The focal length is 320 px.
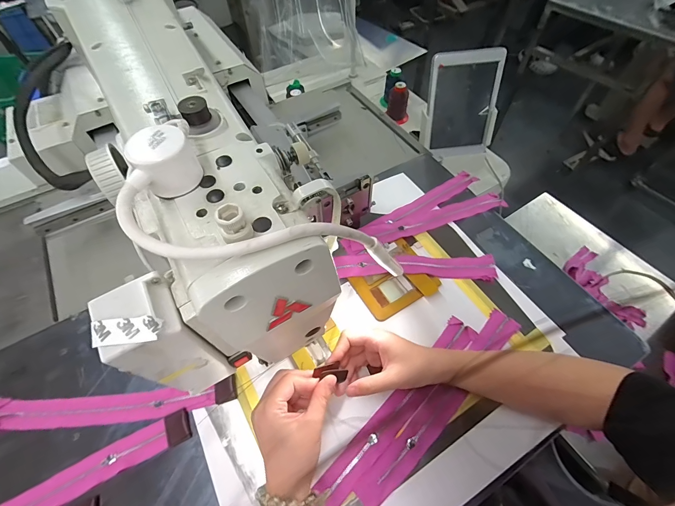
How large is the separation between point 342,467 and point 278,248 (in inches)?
11.22

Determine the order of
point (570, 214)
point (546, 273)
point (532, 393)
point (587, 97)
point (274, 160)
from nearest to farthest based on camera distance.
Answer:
1. point (274, 160)
2. point (532, 393)
3. point (546, 273)
4. point (570, 214)
5. point (587, 97)

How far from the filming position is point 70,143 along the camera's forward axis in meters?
0.600

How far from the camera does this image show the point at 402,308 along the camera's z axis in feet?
1.476

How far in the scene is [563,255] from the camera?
0.832 metres

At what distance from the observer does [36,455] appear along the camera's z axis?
0.369 m

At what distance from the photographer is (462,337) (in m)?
0.429

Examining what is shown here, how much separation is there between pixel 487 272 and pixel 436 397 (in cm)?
20.3

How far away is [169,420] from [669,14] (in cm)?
225.5

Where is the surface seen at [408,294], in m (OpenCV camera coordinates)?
(0.102, 0.060, 0.458)

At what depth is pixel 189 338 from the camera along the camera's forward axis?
0.214 metres

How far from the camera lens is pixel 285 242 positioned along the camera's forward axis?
7.81 inches

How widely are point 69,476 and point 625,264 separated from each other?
44.50 inches

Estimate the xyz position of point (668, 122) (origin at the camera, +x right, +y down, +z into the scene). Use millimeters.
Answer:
(1950, -769, 1857)

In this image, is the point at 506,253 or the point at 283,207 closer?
the point at 283,207

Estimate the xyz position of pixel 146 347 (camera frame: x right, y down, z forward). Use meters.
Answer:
(-0.115, 0.057, 0.190)

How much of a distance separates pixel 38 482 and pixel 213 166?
424 mm

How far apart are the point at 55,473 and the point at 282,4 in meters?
1.049

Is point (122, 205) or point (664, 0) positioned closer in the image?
point (122, 205)

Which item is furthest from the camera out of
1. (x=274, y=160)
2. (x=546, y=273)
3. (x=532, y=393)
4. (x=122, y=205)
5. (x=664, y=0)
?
(x=664, y=0)

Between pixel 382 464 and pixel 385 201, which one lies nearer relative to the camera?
pixel 382 464

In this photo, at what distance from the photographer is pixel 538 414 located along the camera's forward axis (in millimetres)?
356

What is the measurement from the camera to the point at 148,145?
20.7 cm
